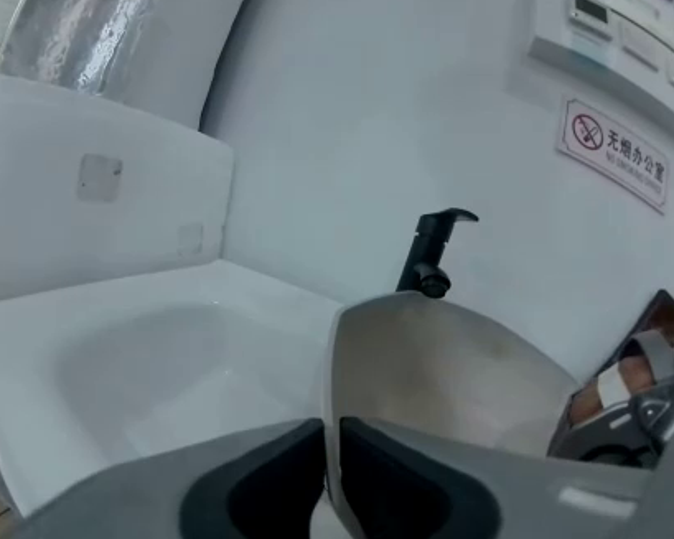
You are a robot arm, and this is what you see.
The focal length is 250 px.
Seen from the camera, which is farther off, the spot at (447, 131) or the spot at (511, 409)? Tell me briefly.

That would be the spot at (447, 131).

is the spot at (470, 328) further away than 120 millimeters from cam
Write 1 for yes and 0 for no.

1

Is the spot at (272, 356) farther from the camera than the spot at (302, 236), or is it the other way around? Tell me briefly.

The farther one is the spot at (302, 236).

